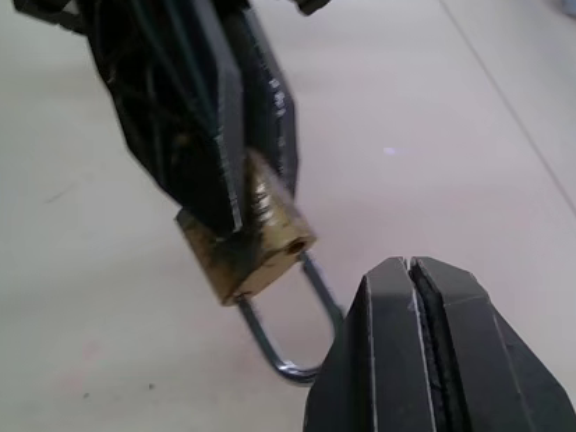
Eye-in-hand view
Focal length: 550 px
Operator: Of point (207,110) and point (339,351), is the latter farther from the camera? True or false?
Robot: False.
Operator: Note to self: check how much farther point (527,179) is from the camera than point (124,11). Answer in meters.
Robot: 0.17
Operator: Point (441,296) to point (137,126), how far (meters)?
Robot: 0.07
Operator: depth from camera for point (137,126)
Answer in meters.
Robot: 0.11
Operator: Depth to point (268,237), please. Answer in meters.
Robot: 0.11
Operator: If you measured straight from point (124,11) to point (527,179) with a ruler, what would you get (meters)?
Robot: 0.23
